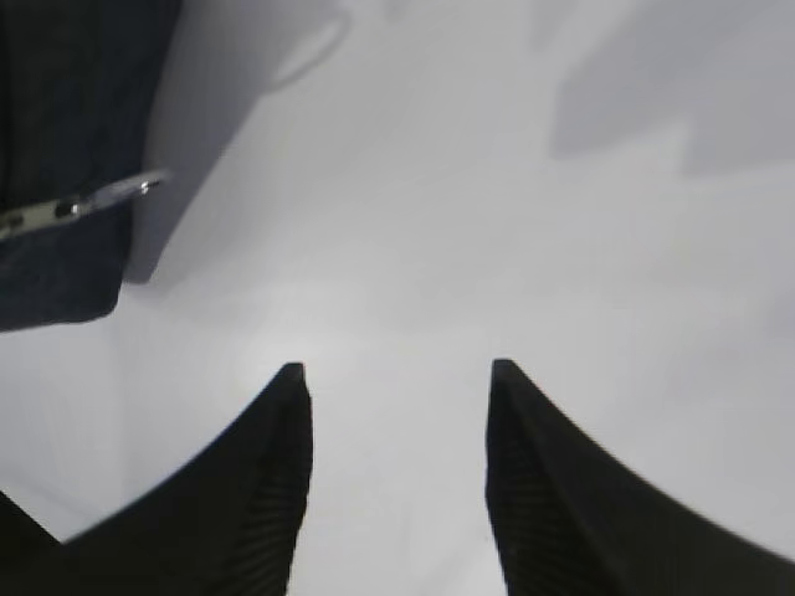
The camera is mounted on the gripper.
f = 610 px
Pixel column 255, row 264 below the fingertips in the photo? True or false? False.
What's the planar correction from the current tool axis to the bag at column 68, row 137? Left by 8.9 cm; up by 3.7 cm.
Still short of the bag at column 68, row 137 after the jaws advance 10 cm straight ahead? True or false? False.
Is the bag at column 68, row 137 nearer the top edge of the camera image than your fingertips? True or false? True.
